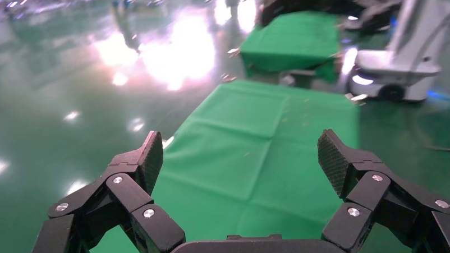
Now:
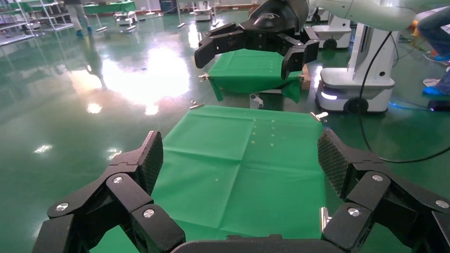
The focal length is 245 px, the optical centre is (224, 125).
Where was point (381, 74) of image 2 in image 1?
[426, 59]
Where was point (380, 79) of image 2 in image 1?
[423, 65]
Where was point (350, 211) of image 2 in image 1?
on the gripper
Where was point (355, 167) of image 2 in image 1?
on the gripper
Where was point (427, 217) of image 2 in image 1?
on the gripper
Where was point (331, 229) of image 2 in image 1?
on the gripper
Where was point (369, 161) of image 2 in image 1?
on the gripper
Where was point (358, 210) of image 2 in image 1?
on the gripper
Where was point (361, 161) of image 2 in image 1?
on the gripper
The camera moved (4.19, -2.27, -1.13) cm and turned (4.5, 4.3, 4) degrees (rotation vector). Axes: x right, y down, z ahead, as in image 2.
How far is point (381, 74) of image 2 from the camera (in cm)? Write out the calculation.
Match in image 1: (426, 59)
Lens distortion: small
Without the rotation = (426, 59) rotated by (-4.5, -4.3, -4) degrees = (390, 70)
Parallax in x = 390 - 381 = 9 px, too small to triangulate
Depth ≈ 160.3 cm
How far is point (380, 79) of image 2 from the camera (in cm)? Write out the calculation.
Match in image 1: (423, 65)
Lens distortion: small
Without the rotation = (423, 65) rotated by (-4.5, -4.3, -4) degrees = (388, 76)
Parallax in x = 388 - 380 = 8 px, too small to triangulate
Depth ≈ 161.7 cm
